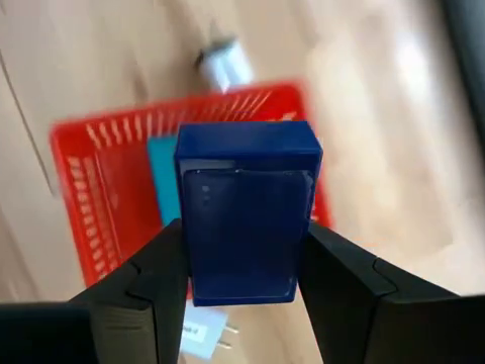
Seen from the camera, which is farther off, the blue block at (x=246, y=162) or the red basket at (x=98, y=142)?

The red basket is further away.

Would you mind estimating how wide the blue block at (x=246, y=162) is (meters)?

I'd estimate 0.033 m.

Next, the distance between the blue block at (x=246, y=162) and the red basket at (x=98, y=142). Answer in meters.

Roughly 0.164 m in a straight line.

